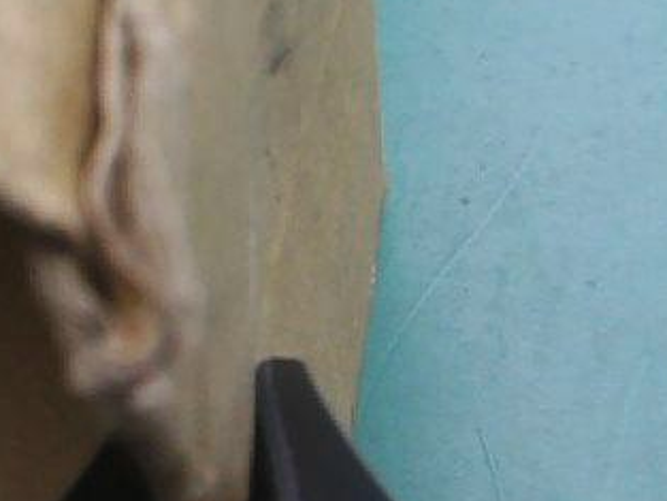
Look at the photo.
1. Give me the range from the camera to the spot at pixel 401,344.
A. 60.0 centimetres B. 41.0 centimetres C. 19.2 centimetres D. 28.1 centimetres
D
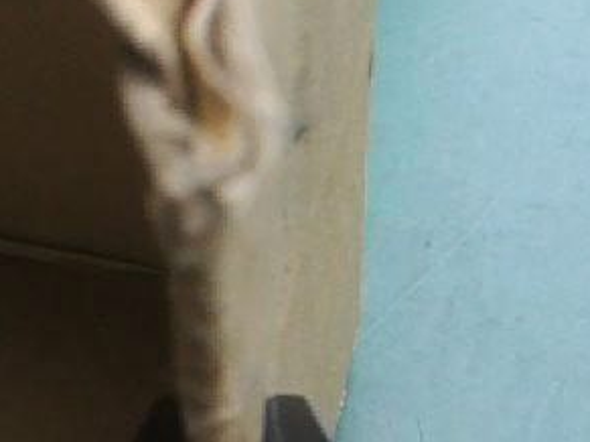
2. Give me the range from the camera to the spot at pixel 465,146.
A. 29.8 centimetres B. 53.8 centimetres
A
